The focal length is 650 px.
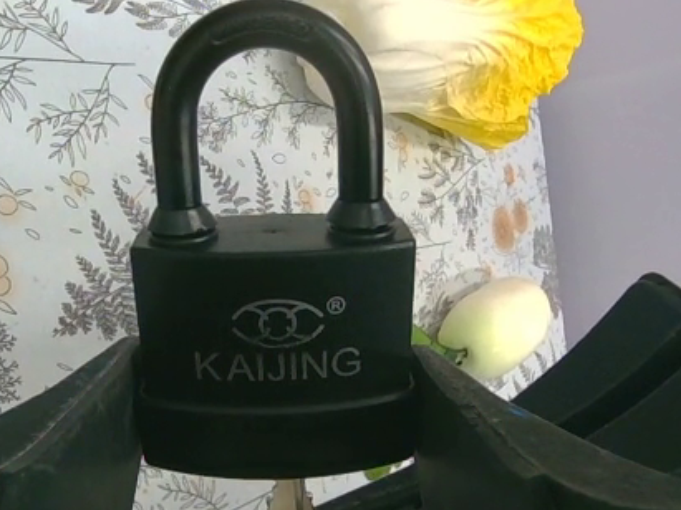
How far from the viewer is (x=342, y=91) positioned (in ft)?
0.373

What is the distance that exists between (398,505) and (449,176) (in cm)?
37.6

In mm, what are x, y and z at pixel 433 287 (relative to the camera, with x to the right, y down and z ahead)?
(65, 23, 470)

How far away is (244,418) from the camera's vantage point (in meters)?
0.120

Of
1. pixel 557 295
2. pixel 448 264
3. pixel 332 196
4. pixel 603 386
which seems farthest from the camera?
pixel 557 295

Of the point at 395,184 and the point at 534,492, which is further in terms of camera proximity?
the point at 395,184

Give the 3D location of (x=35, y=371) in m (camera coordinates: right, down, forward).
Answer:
(-0.115, 0.044, 0.235)

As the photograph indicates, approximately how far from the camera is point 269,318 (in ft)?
0.379

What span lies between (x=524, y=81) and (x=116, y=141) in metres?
0.270

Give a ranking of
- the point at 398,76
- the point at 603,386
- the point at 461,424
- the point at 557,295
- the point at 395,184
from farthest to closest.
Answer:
the point at 557,295 > the point at 395,184 > the point at 398,76 > the point at 603,386 > the point at 461,424

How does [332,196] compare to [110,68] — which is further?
[332,196]

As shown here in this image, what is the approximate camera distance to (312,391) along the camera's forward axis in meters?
0.121

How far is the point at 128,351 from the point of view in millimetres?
133

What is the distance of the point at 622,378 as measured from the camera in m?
0.163

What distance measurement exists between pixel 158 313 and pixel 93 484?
0.102 ft

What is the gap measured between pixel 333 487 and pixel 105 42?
25.7 centimetres

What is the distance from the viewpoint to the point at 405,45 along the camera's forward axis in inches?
13.44

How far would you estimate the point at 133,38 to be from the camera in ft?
0.955

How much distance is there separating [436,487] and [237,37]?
89 mm

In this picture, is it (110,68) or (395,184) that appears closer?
(110,68)

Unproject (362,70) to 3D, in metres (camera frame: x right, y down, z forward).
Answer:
(0.004, -0.032, 0.113)

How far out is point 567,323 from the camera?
676 mm

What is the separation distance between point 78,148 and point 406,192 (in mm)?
247
